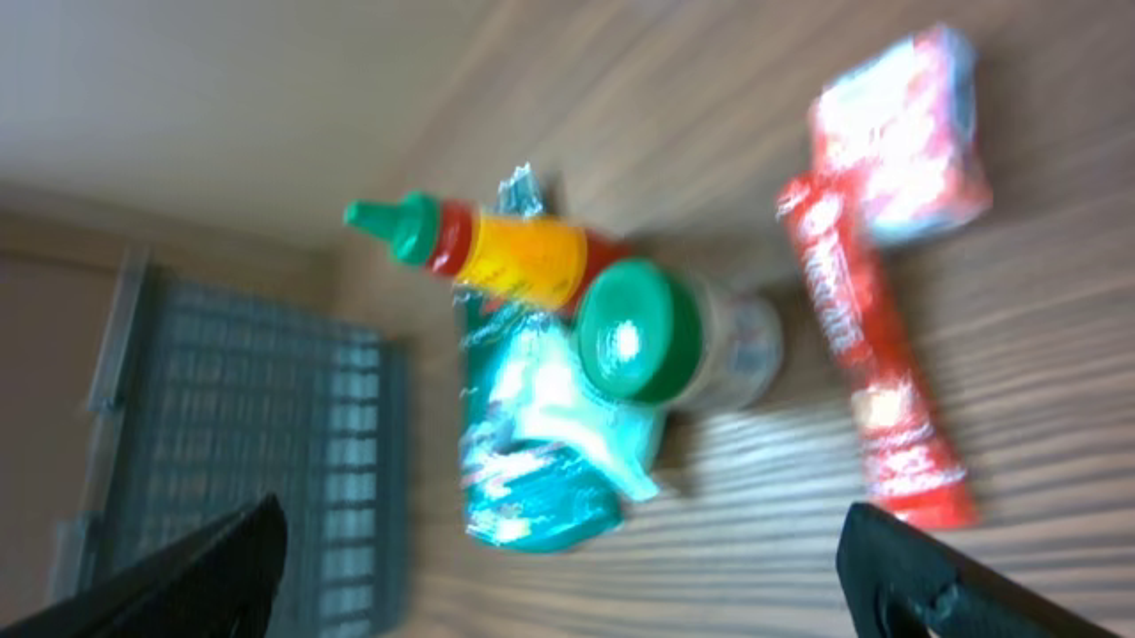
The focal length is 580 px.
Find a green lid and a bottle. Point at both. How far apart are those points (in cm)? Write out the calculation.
Green lid: at (635, 321), depth ~ 25.8 cm
Bottle: at (534, 259), depth ~ 34.2 cm
Gap across the image ~ 6.1 cm
Depth gap = 34.2 - 25.8 = 8.4 cm
Straight-line distance = sqrt(gap across the image**2 + depth gap**2) = sqrt(6.1**2 + 8.4**2) = 10.4 cm
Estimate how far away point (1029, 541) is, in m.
0.200
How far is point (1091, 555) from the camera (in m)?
0.188
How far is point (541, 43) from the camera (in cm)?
54.7
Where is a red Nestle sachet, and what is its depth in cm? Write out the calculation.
Pixel: (915, 472)
Edge pixels: (815, 175), (933, 528)
Apparent size = sqrt((933 - 815)**2 + (528 - 175)**2) = 372 px
True size ~ 15.0 cm
Depth = focal length * true size / apparent size = 580 * 15.0 / 372 = 23.4 cm
